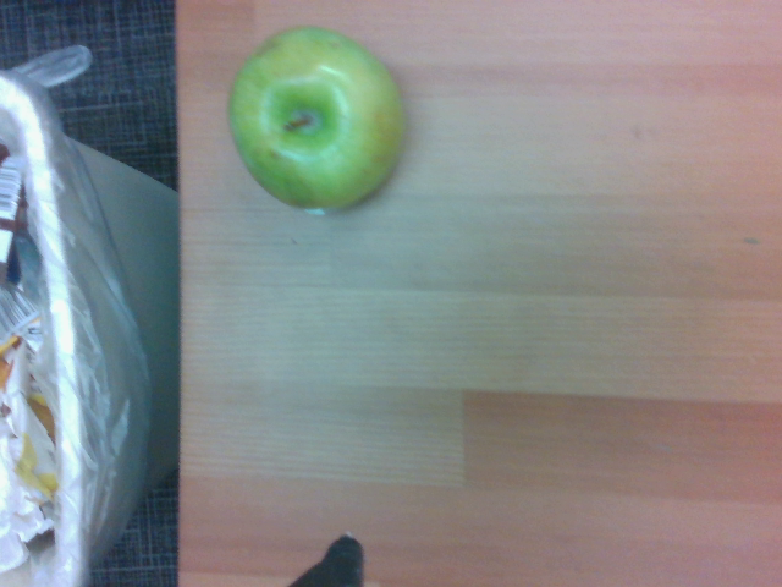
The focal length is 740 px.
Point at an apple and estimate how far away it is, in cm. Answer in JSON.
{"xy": [315, 116], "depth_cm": 30.3}
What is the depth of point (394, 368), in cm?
34.4
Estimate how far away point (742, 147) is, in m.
0.336
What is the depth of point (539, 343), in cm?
34.0
